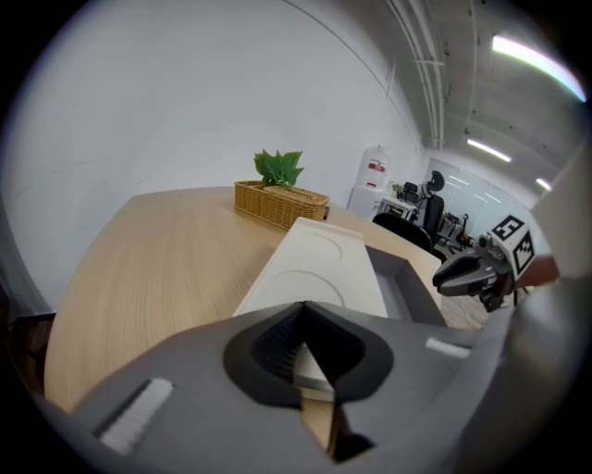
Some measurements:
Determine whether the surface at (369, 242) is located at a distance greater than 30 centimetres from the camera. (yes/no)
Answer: Yes.
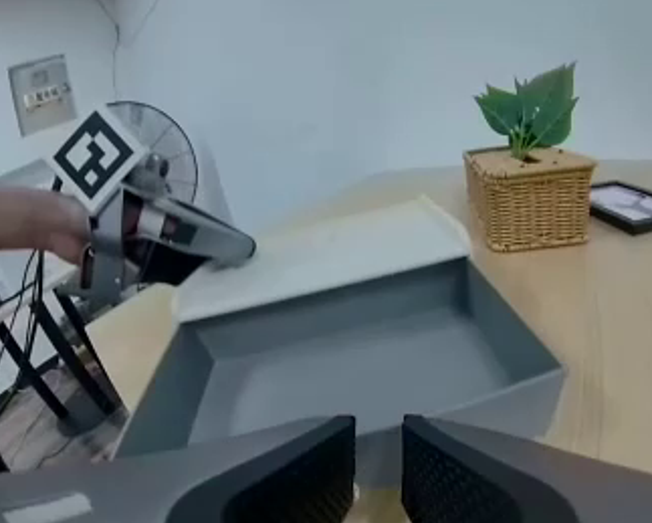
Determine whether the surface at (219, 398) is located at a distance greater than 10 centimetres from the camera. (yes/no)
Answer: Yes.
